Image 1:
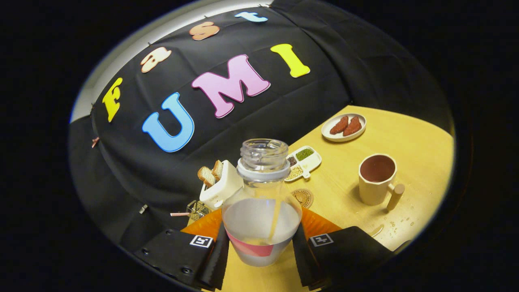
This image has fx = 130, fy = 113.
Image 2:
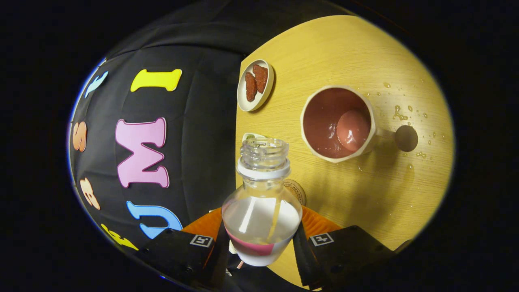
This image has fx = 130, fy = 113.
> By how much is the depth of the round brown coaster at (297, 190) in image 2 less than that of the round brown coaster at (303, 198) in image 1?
66mm.
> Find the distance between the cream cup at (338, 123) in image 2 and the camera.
186mm.
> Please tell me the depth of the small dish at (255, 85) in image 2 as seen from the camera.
388mm.
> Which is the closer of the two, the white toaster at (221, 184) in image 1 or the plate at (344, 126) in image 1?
The white toaster.
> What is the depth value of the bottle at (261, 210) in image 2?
82mm.
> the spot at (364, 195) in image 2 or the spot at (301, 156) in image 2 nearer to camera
The spot at (364, 195) in image 2.
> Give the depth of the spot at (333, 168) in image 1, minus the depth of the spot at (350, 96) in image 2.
272mm.
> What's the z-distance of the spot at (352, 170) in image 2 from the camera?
180mm.
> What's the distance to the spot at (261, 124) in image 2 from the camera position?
410mm.
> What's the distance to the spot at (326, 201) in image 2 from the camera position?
220mm.
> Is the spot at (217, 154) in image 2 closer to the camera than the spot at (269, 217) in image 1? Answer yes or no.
No.
